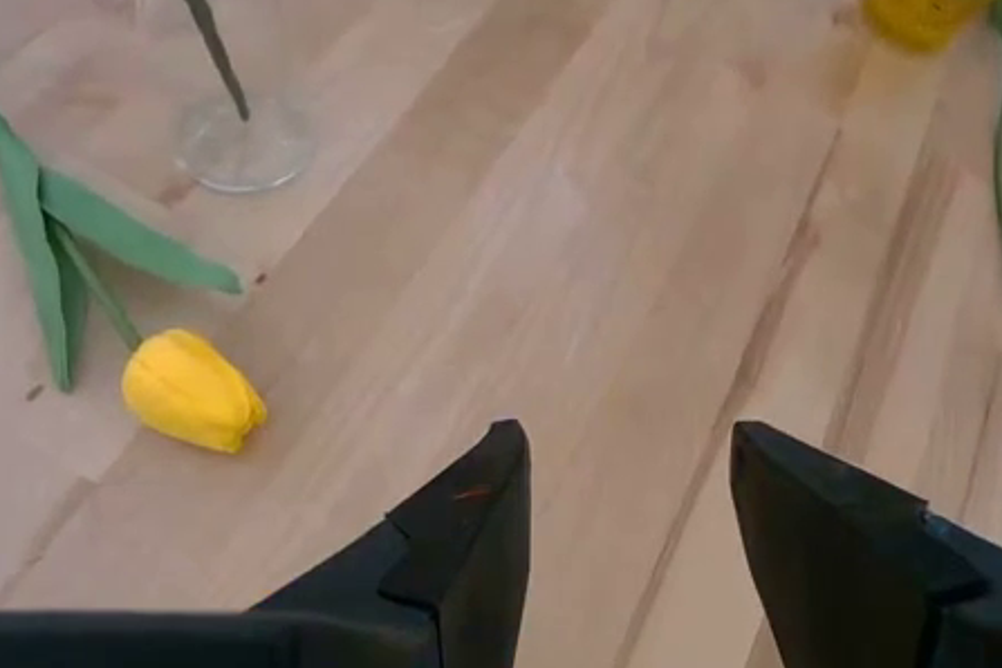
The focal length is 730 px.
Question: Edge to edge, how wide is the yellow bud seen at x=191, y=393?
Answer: 0.044 meters

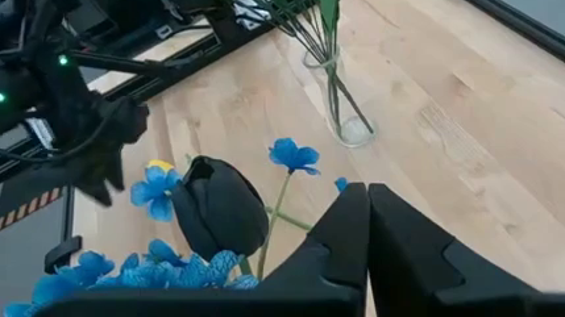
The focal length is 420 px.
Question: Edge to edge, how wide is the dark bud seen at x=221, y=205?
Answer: 0.032 meters

